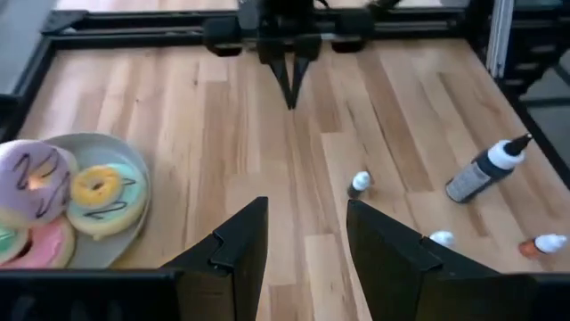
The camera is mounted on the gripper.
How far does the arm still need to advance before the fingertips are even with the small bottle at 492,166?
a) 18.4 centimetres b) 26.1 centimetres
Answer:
a
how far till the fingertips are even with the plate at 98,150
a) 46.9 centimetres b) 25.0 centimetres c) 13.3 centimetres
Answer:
b
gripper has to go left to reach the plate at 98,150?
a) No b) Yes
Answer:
b
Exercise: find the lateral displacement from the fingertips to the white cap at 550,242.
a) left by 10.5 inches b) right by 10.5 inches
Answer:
b
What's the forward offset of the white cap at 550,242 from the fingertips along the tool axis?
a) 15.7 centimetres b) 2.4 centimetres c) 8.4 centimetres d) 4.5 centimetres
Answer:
a
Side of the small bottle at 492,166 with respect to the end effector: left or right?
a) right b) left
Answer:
a
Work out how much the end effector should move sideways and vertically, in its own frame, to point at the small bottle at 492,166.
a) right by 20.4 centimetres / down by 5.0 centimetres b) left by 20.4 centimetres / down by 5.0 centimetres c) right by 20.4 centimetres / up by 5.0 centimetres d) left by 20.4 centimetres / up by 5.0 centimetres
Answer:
a
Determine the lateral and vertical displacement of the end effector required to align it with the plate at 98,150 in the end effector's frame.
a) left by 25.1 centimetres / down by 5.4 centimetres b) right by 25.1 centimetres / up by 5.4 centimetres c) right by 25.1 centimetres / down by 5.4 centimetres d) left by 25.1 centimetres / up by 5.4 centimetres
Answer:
a
